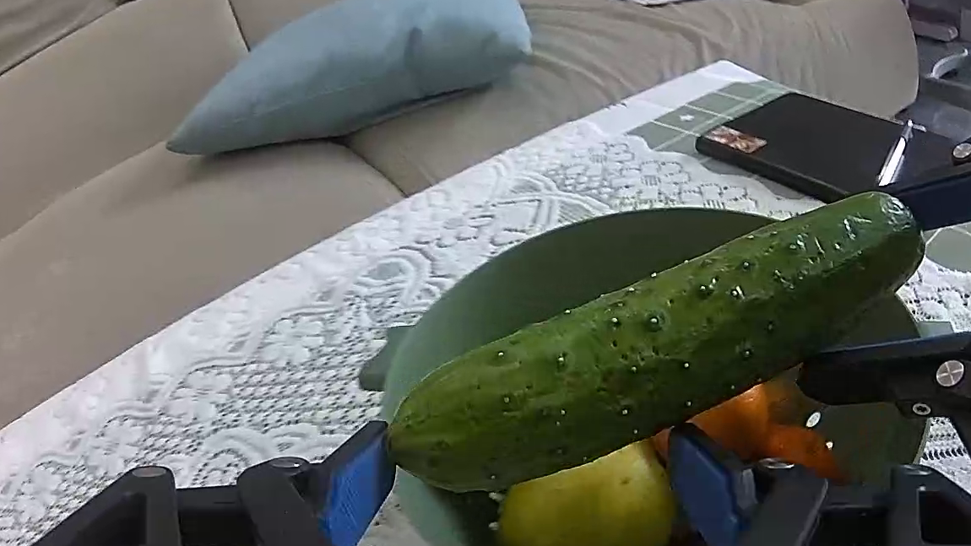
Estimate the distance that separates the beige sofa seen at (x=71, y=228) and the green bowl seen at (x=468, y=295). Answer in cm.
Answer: 69.7cm
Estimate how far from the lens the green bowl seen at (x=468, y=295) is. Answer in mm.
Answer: 270mm
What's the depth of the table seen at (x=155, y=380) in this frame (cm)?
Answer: 39.3cm
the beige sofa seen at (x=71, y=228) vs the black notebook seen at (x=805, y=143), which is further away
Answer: The beige sofa
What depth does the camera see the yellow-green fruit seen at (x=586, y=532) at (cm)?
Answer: 19.6cm
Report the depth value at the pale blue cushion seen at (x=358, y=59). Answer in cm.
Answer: 65.4cm
